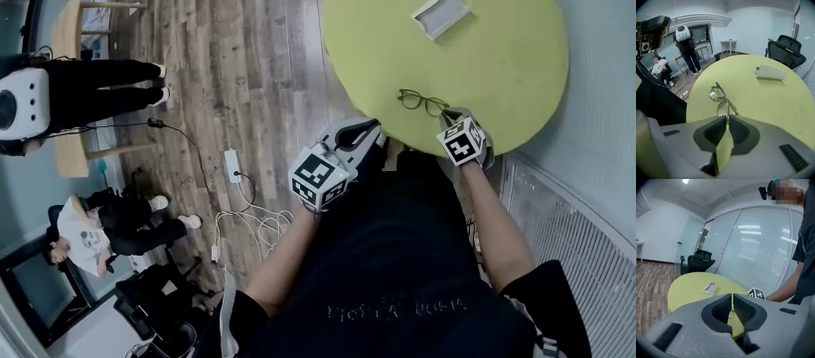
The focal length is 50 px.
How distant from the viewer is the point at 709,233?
5.421ft

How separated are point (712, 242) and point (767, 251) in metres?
1.366

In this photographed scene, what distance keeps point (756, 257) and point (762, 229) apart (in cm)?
50.1

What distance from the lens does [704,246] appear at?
176.1 centimetres

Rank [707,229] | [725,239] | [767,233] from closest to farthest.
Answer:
[767,233]
[725,239]
[707,229]

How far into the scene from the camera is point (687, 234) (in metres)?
1.867

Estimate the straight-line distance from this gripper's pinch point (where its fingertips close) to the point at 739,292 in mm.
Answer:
516

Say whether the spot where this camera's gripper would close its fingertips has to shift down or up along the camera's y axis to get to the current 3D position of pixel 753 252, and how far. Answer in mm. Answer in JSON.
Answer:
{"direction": "up", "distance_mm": 301}

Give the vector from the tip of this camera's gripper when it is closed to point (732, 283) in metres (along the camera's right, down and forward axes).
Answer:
(0.068, 0.162, 0.613)

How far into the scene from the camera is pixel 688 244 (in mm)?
2084

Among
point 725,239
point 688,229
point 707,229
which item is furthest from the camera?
point 707,229

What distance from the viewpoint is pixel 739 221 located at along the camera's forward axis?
0.901 meters

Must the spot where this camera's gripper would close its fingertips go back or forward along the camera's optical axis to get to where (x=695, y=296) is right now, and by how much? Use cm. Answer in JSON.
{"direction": "forward", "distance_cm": 22.4}

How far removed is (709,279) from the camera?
63.9 cm

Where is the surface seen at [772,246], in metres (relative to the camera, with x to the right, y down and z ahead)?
(0.637, -0.310, 0.527)

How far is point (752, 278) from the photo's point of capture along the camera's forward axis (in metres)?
0.692

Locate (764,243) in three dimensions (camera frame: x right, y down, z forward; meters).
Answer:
(0.561, -0.372, 0.596)

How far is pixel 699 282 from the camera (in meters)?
0.515

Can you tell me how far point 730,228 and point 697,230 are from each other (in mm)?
2024

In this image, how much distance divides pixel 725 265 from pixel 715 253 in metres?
0.468

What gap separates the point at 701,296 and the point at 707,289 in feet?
0.273

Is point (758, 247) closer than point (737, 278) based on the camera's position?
Yes

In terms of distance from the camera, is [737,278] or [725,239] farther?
[725,239]

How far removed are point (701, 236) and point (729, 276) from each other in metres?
2.589

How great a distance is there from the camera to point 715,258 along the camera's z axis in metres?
1.243

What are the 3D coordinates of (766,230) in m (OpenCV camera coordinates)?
(0.622, -0.599, 0.567)

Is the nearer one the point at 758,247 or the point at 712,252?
the point at 758,247
